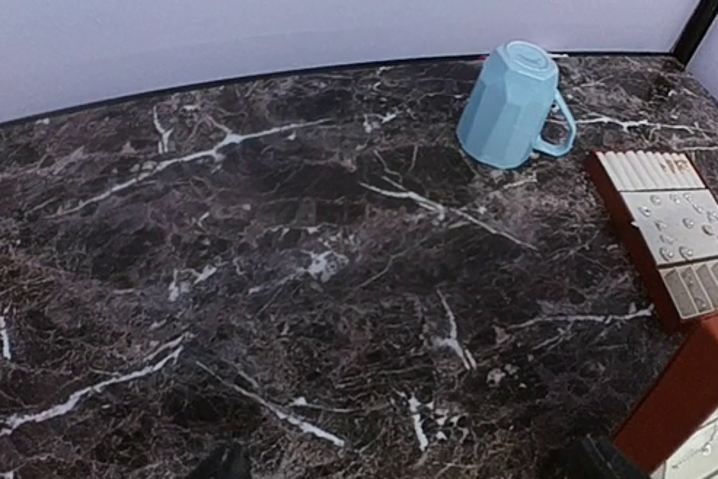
<question>Should a stitched panorama frame go on the left or right edge to reveal more space on the light blue mug's side of the gripper?
a) left
b) right</question>
<answer>b</answer>
<question>Suppose the light blue mug moved straight down the image without any sideways drift. Would it end up in the right half of the frame?
a) no
b) yes</question>
<answer>b</answer>
